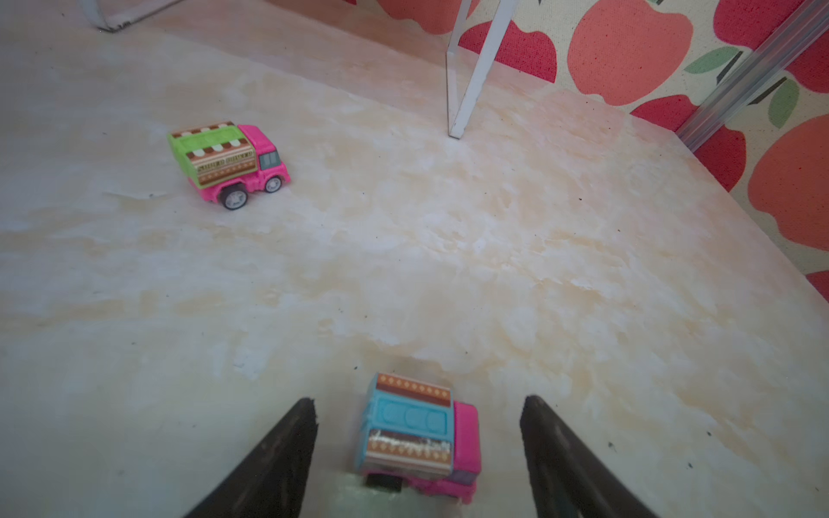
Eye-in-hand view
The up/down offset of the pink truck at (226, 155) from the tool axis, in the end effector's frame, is 2.4 inches up.
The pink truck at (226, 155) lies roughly 5.4 inches from the fingertips.
